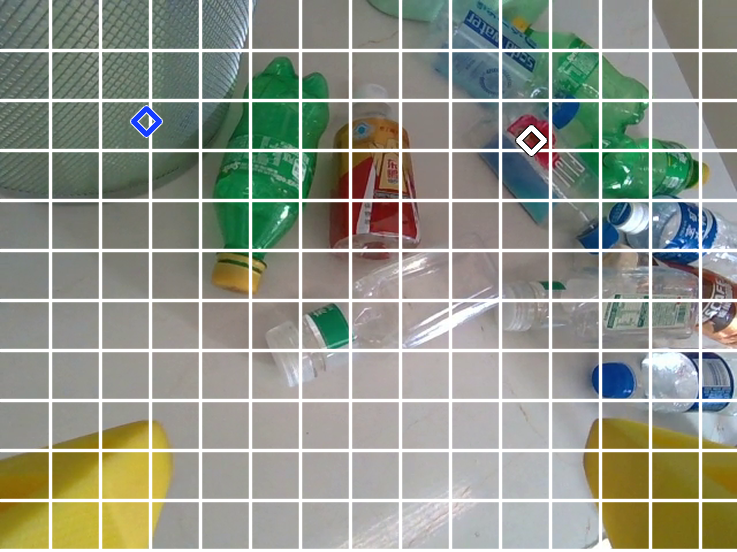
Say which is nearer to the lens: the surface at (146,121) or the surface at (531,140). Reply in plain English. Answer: The surface at (146,121) is closer to the camera.
